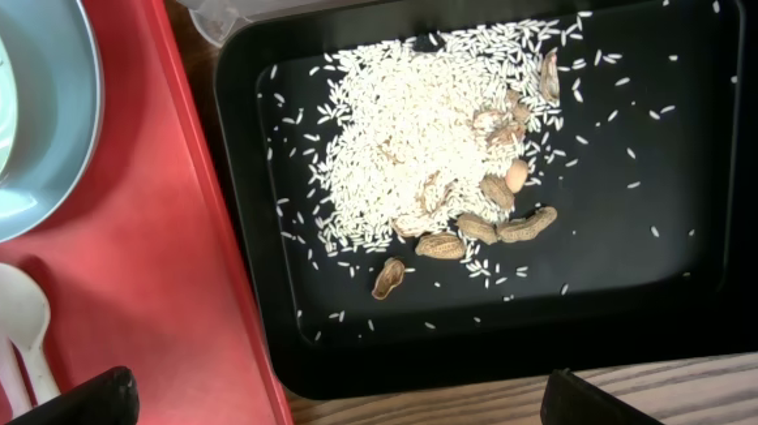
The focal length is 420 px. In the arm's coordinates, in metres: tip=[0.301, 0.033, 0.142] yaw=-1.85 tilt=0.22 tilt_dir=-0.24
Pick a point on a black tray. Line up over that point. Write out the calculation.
Black tray: pixel (637, 313)
Going straight down, the gripper lands at: (343, 240)
Gap right in the image ≈ 0.170 m
Gap up in the image ≈ -0.042 m
Image right, in the arm's axes = (cos(yaw), sin(yaw)) = (cos(-1.85), sin(-1.85)) = (-0.276, -0.961)
Image up, in the arm's axes = (-sin(yaw), cos(yaw)) = (0.961, -0.276)
Move = gap right × image right + gap up × image up = 0.170 × (-0.276, -0.961) + (-0.042) × (0.961, -0.276) = (-0.087, -0.152) m
Goal = tip + move = (0.301, 0.033) + (-0.087, -0.152) = (0.214, -0.119) m
Length of the move = √((-0.087)² + (-0.152)²) = 0.175 m
Lined up before moving (within 0.02 m)? 0.175 ≥ 0.02, so no
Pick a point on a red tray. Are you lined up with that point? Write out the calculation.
Red tray: pixel (129, 258)
Going straight down, the gripper lands at: (343, 240)
Gap right in the image ≈ -0.125 m
Gap up in the image ≈ -0.013 m
Image right, in the arm's axes = (cos(yaw), sin(yaw)) = (cos(-1.85), sin(-1.85)) = (-0.276, -0.961)
Image up, in the arm's axes = (-sin(yaw), cos(yaw)) = (0.961, -0.276)
Move = gap right × image right + gap up × image up = -0.125 × (-0.276, -0.961) + (-0.013) × (0.961, -0.276) = (0.022, 0.124) m
Goal = tip + move = (0.301, 0.033) + (0.022, 0.124) = (0.323, 0.157) m
Length of the move = √(0.022² + 0.124²) = 0.126 m
Lined up (within 0.02 m)? 0.126 ≥ 0.02, so no
